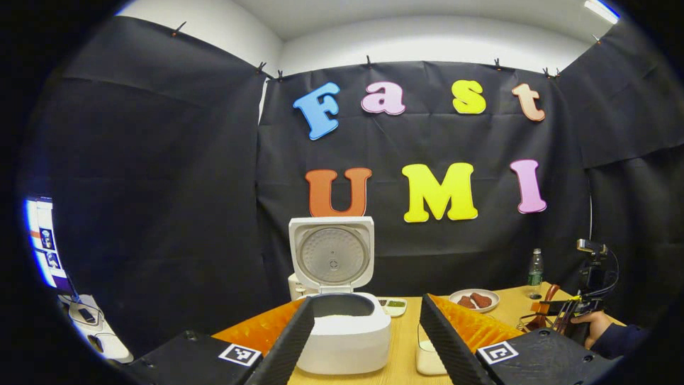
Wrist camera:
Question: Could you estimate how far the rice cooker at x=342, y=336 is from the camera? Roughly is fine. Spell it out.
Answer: Twelve inches.

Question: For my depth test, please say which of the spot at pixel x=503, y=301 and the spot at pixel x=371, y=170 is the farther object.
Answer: The spot at pixel x=371, y=170.

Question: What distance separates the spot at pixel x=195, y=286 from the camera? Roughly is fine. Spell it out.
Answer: Twenty-seven inches.

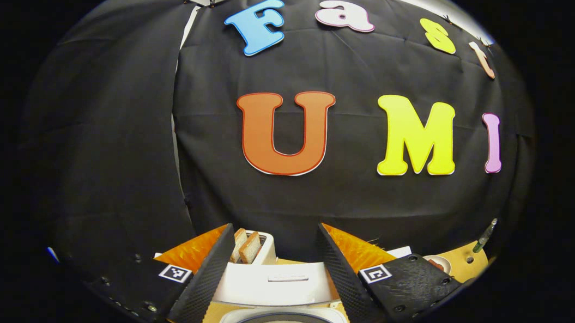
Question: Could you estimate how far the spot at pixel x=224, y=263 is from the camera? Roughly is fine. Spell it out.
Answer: Four inches.

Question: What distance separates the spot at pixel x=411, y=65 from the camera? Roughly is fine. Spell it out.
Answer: Fifteen inches.

